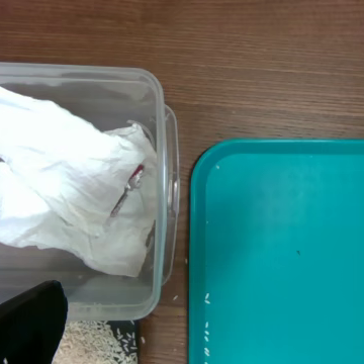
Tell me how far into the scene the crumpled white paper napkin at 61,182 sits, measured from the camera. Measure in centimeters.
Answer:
Around 30.7 centimetres
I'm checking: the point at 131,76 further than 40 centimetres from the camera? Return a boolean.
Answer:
False
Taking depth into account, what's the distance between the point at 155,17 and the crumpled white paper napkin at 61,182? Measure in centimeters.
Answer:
Around 19.8 centimetres
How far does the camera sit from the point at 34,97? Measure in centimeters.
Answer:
Around 30.0 centimetres
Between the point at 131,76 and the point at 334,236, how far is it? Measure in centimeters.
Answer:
Around 25.0 centimetres
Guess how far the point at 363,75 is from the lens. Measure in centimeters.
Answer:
Around 33.3 centimetres
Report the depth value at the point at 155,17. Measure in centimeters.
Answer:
Around 35.4 centimetres
